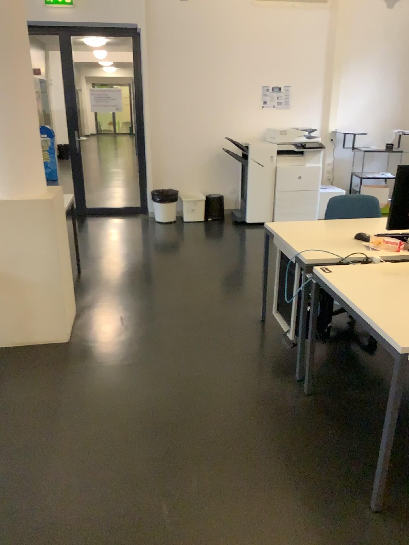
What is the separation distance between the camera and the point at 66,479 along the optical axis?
1.90 metres

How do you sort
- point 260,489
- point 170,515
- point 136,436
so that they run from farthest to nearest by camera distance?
point 136,436, point 260,489, point 170,515

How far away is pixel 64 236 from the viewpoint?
282cm

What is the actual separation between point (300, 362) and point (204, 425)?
0.63 meters

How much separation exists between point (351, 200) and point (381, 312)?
5.53 ft

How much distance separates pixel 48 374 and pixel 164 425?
2.72 ft

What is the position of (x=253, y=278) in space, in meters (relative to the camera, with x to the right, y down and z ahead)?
(0.45, 0.11, 4.14)

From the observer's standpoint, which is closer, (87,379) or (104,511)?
(104,511)

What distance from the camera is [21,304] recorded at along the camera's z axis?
2.90 m

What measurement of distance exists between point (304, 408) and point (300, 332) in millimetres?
396

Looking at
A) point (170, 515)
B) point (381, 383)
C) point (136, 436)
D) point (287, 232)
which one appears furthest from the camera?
point (287, 232)

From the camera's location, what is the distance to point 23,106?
260 centimetres

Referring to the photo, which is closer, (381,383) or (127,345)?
(381,383)

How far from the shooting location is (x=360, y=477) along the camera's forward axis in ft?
6.28

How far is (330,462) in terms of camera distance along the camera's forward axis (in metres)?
1.99

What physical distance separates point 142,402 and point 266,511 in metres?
0.88

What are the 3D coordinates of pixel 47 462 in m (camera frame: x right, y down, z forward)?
(-0.68, 0.85, 1.99)

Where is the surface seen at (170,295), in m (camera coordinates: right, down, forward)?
(-0.27, 0.24, 3.72)

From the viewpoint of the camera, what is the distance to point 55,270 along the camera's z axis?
2.84 m

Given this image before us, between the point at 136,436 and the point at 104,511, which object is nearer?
the point at 104,511

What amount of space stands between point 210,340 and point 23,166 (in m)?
1.59

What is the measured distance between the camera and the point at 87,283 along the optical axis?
13.0 ft

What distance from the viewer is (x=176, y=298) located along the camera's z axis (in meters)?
3.68
